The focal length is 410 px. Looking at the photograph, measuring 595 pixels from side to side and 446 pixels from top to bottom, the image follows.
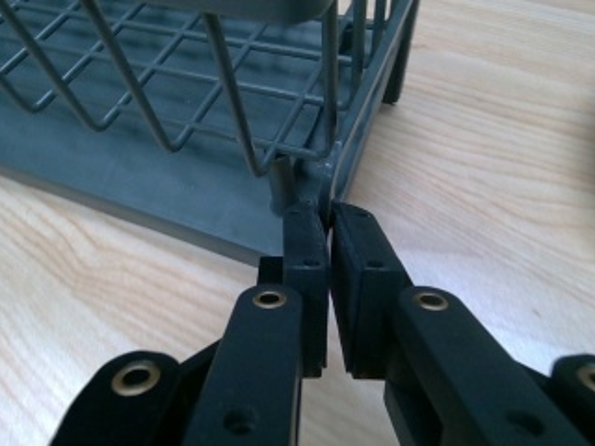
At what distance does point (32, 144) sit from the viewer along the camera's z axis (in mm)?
167

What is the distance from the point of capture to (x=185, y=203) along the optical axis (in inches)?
5.54

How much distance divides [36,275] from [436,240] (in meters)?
0.147

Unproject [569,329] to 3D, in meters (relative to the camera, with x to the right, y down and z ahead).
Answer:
(0.082, 0.032, 0.123)

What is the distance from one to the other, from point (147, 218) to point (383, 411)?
0.101m

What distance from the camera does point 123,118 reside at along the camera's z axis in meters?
0.168

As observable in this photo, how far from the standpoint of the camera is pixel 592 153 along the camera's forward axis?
0.506ft

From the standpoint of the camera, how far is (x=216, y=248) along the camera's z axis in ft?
0.456

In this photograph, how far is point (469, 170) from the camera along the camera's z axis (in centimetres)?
15.6

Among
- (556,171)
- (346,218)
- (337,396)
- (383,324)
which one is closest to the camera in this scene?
(383,324)

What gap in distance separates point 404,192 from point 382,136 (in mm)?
29

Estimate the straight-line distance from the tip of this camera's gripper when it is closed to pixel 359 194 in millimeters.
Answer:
48

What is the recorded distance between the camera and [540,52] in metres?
0.185

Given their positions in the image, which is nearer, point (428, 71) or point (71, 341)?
point (71, 341)

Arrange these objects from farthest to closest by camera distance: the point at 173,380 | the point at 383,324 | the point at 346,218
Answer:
the point at 346,218 → the point at 383,324 → the point at 173,380

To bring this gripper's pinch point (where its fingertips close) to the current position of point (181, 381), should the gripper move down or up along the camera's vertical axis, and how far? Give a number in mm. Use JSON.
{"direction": "down", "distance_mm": 16}

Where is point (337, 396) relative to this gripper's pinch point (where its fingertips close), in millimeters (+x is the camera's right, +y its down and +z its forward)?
(5, 45, 7)

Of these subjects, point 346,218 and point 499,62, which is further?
point 499,62

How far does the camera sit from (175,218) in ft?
0.454

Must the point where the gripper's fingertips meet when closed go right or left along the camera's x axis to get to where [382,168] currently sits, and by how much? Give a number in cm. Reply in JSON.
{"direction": "right", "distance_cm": 2.6}

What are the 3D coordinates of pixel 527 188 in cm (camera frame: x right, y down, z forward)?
(8.4, -1.3, 14.9)

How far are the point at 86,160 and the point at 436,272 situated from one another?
139 millimetres

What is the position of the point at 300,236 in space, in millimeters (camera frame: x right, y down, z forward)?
(1, 3, 88)

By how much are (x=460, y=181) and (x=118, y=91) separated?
148mm

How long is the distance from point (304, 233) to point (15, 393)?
4.43 inches

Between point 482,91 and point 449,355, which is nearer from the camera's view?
point 449,355

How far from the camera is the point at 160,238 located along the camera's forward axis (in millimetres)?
151
